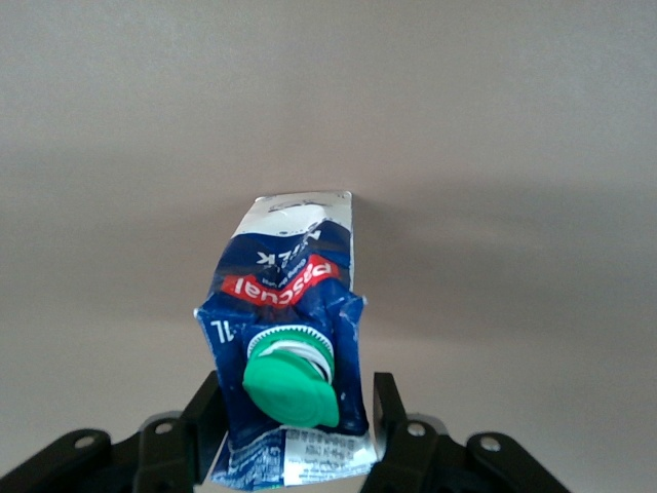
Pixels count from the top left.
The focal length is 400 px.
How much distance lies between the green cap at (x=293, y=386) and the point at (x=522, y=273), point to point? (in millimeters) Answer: About 256 millimeters
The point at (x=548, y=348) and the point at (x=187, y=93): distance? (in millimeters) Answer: About 362 millimeters
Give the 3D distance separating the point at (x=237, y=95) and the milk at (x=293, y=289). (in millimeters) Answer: About 191 millimeters
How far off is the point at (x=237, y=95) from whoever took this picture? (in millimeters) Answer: About 288 millimeters
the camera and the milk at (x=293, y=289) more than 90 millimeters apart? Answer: Yes
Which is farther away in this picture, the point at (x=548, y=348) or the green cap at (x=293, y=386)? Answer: The point at (x=548, y=348)
